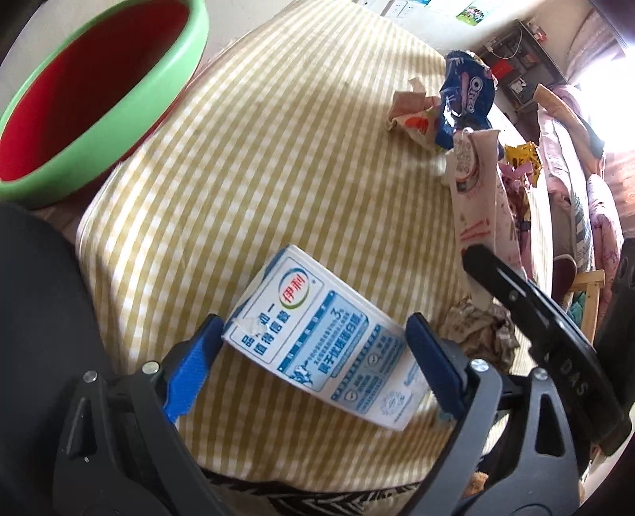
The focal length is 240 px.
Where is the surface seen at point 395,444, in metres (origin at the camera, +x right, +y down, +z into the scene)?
(0.062, 0.152, 0.138)

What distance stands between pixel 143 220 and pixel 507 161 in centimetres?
41.7

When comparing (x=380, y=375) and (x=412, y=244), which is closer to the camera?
(x=380, y=375)

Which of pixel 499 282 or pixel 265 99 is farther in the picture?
pixel 265 99

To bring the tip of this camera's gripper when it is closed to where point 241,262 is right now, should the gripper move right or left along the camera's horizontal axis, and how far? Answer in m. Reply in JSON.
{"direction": "left", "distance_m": 0.041}

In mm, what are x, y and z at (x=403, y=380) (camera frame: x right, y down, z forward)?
(45, 68, 108)

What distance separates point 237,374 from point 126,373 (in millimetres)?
64

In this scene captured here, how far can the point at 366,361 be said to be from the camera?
103 mm

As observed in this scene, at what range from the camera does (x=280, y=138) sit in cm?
14.9

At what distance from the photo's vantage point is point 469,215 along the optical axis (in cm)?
12.0

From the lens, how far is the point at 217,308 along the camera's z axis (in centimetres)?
12.2

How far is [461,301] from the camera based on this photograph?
169mm

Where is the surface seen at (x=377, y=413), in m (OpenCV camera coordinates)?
(0.031, 0.083, 0.100)

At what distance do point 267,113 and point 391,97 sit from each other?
0.408 feet

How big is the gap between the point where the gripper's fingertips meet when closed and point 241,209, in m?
0.072

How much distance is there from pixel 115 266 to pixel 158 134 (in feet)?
0.278

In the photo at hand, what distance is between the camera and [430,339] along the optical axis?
0.292 feet

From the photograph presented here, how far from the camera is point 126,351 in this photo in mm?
88

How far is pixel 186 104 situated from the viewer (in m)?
0.127

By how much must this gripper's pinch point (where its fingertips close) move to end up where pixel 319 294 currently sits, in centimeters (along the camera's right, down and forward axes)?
(0.2, -1.6, -2.9)

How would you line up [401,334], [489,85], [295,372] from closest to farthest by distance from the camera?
[295,372], [401,334], [489,85]

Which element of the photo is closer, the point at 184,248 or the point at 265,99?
the point at 184,248

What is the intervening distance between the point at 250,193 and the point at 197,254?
0.047m

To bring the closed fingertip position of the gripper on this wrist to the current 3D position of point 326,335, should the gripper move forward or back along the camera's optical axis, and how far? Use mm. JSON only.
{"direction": "back", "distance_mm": 31}

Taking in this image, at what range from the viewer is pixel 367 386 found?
0.332 feet

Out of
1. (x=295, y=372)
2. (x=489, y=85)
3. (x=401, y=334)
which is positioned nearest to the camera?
(x=295, y=372)

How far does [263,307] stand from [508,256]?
0.443ft
